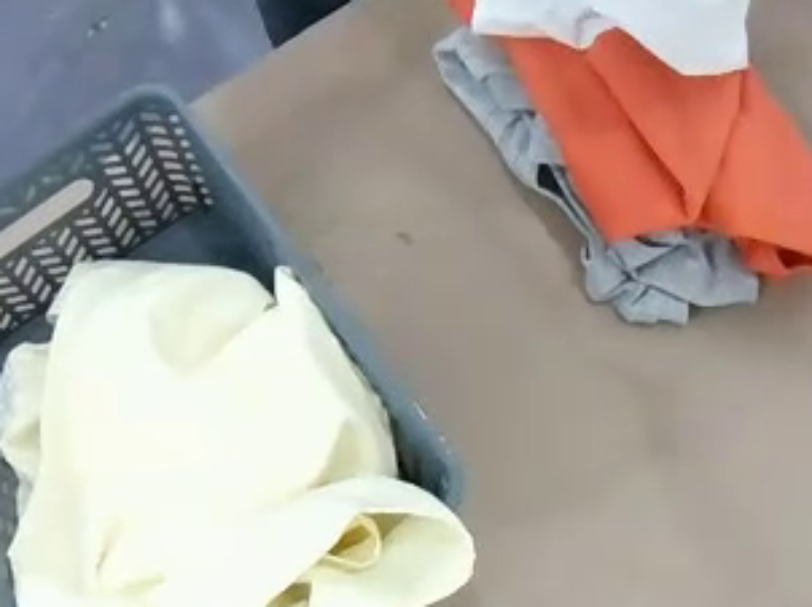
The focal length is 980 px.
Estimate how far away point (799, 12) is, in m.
0.63
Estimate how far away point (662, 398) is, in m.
0.55
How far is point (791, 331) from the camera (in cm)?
55.2
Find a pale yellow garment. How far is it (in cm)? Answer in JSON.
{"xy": [213, 500], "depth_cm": 46.7}
